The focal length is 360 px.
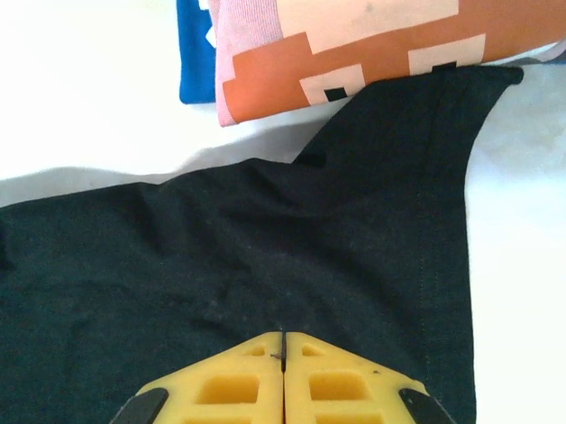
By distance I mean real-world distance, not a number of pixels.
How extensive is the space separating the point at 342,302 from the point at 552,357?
0.097 m

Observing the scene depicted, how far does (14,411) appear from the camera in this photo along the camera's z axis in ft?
0.621

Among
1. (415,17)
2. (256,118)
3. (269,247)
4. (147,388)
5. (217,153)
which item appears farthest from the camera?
(217,153)

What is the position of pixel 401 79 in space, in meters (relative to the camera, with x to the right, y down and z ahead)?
(0.039, -0.043, 0.115)

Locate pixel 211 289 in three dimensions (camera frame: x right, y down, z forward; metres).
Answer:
(-0.034, 0.037, 0.167)

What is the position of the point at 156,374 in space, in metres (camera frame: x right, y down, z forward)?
(-0.064, 0.083, 0.177)

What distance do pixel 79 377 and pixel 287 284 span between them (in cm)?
12.5

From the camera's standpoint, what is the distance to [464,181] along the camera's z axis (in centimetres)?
16.0

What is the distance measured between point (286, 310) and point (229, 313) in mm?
28

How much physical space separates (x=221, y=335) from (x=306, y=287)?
1.95 inches

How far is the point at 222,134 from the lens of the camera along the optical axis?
17.7 cm

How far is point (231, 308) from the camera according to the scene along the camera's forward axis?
0.168 meters

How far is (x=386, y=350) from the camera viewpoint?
0.513 ft

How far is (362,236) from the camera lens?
16.0 cm

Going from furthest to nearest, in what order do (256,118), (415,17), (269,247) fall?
(269,247) → (256,118) → (415,17)

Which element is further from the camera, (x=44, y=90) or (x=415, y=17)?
(x=44, y=90)

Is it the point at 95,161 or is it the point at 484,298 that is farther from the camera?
the point at 95,161

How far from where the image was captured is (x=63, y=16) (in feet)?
0.623

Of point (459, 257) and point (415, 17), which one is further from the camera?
point (459, 257)

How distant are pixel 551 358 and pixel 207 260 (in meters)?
0.161

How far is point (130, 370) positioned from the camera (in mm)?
179

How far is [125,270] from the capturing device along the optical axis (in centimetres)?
17.4

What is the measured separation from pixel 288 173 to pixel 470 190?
0.085 meters
